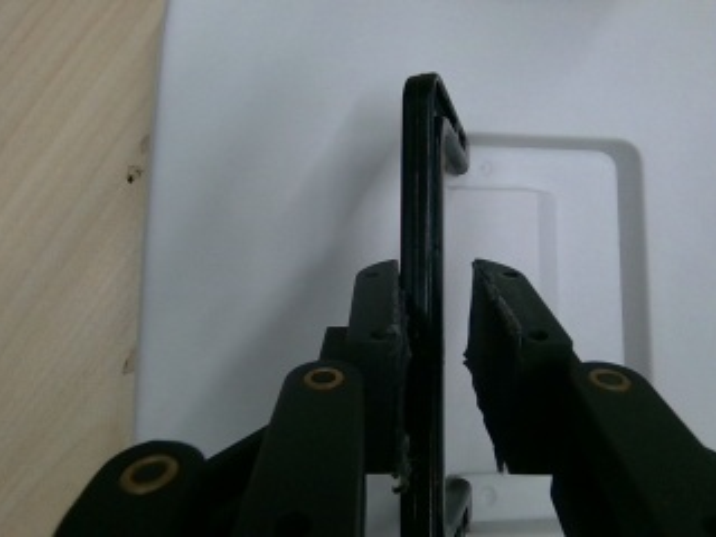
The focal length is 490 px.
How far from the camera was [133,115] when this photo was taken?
0.17 m

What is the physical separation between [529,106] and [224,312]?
4.15 inches

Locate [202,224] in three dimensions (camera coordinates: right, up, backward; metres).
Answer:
(-0.043, 0.012, -0.138)

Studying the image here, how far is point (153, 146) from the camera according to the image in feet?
0.46

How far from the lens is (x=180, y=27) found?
0.471 ft

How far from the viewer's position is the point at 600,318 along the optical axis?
0.448 ft

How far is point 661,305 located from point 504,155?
0.06 meters

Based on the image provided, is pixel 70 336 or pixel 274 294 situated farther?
pixel 70 336

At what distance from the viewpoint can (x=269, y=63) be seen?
142 millimetres

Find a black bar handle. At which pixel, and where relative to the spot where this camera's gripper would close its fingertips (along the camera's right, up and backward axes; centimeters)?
(424, 224), offset (-0.7, 1.5, 3.0)

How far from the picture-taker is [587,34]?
142mm

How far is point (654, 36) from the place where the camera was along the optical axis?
142 millimetres

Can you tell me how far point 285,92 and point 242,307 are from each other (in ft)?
0.20

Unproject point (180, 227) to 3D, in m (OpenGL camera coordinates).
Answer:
(-0.049, 0.011, -0.138)

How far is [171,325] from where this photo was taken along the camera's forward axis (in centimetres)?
13.5

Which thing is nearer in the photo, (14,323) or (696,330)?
(696,330)

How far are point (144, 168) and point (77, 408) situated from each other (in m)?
0.08
